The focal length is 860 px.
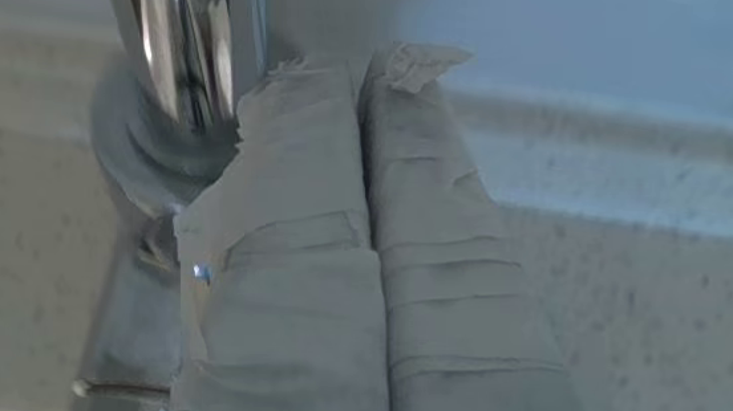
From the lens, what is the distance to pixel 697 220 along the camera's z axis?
0.820 ft

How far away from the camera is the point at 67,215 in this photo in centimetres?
24.1

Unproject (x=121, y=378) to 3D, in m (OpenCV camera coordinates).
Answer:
(-0.047, 0.033, 0.161)

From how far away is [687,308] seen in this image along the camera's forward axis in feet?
0.813

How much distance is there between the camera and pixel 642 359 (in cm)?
24.1

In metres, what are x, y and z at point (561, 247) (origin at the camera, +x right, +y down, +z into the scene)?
(0.054, 0.012, 0.251)

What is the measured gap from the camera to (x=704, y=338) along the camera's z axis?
0.245 metres

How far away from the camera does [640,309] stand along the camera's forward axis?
0.246m

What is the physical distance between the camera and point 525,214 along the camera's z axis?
253 millimetres

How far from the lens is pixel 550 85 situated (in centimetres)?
21.0

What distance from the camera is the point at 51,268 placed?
0.235m
